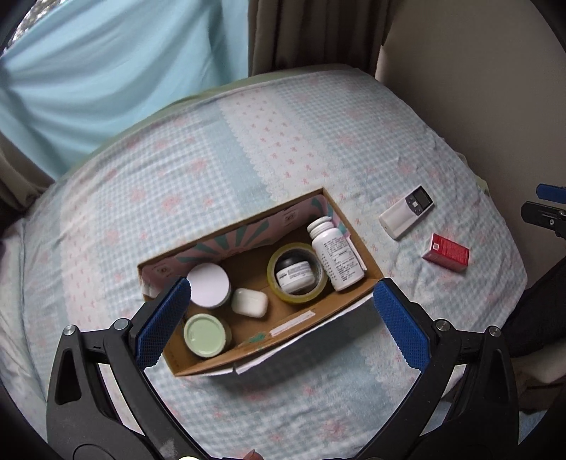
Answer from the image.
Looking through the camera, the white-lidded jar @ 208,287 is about thirty-three centimetres away.
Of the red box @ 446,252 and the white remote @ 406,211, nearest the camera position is the red box.
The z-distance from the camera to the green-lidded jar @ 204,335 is twenty-nine centimetres.
